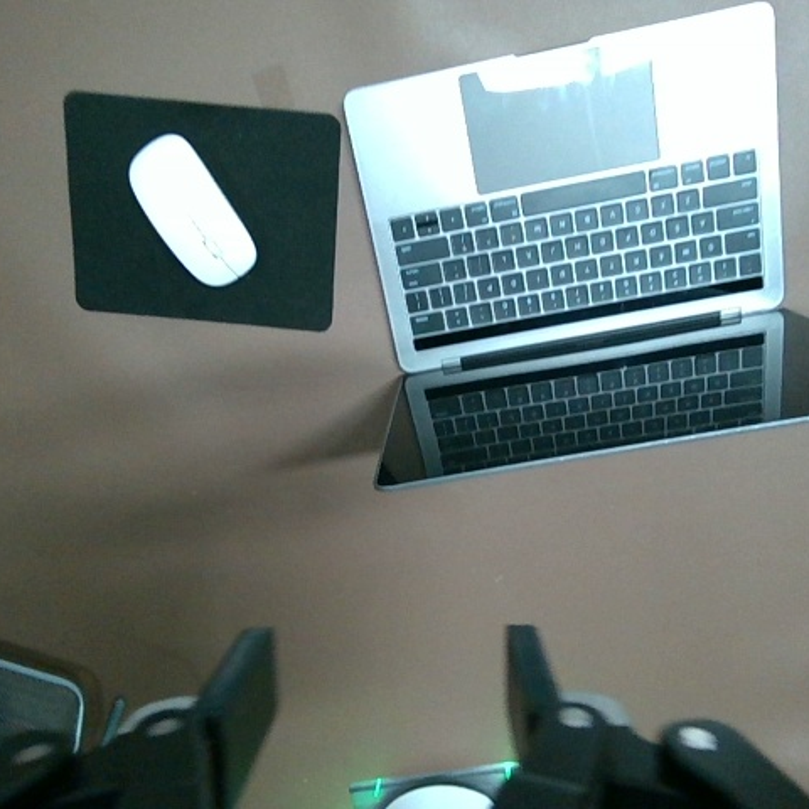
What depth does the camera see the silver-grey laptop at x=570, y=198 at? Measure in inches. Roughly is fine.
Approximately 19 in.
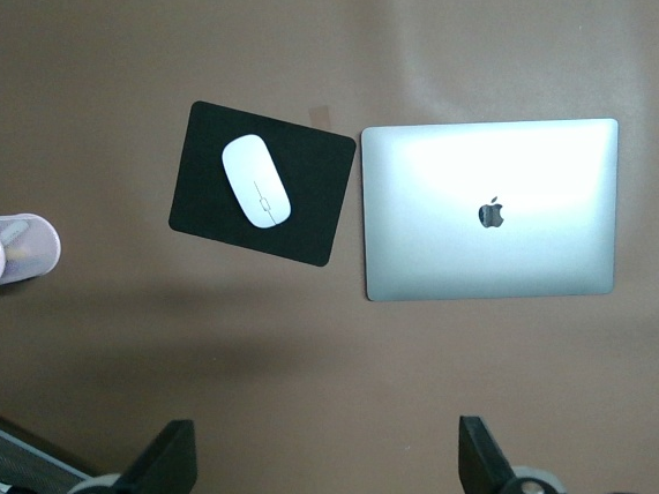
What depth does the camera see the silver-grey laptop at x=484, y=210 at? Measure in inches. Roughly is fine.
Approximately 21 in.
